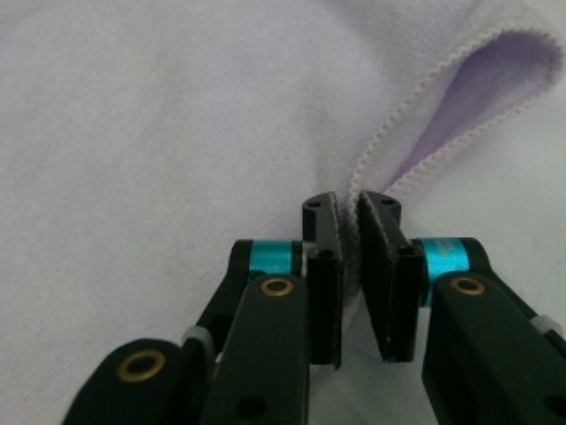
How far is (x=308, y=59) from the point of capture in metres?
0.147

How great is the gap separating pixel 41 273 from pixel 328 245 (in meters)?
0.101

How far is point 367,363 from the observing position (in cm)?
9.5

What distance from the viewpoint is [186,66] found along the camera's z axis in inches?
6.30

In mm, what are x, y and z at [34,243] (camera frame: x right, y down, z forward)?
(-84, 10, 134)

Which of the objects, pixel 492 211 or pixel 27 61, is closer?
pixel 492 211

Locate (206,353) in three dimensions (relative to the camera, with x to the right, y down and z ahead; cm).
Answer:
(-1.3, 2.4, 6.8)

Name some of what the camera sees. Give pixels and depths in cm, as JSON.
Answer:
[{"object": "hem", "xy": [375, 151], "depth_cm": 10.0}]

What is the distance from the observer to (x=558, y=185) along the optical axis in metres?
0.106

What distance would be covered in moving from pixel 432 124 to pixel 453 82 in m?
0.013

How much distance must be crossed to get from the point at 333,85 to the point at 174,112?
61mm

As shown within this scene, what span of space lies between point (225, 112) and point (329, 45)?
4.9cm

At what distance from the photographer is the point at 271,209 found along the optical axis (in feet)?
0.395

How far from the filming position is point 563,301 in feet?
0.302

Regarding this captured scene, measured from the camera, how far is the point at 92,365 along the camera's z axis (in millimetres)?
110

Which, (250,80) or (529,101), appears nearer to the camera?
(529,101)

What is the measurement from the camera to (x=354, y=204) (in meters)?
0.100

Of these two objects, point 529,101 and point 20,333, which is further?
point 20,333
